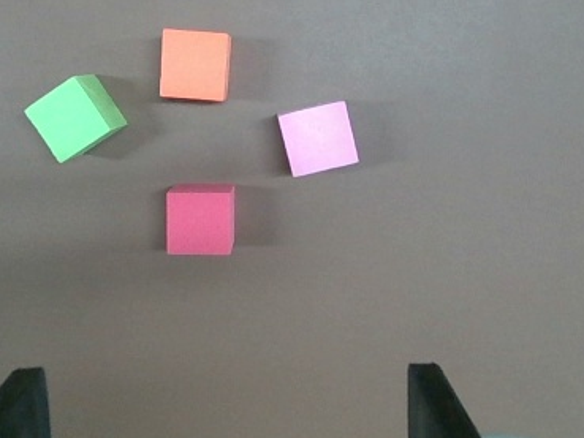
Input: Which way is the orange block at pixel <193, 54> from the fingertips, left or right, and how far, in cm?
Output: Best guess: 5.5 cm left.
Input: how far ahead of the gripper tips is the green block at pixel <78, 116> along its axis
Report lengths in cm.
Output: The green block at pixel <78, 116> is 40.8 cm ahead.
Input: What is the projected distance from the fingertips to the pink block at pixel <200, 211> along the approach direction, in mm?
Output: Roughly 410 mm ahead of the tips.
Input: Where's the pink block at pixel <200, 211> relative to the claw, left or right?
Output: The pink block at pixel <200, 211>? left.
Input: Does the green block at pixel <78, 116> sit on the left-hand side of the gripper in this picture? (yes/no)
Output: yes
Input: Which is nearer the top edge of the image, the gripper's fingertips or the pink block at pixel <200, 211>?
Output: The pink block at pixel <200, 211> is closer to the top edge than the gripper's fingertips.
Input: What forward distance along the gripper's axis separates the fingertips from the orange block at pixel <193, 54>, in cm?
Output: The orange block at pixel <193, 54>: 41.1 cm.
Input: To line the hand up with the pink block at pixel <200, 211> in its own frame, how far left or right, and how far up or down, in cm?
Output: Aligning the claw with the pink block at pixel <200, 211> in the gripper's own frame takes 5.1 cm left and 4.4 cm down.
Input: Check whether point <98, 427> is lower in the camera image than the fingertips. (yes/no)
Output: Yes.
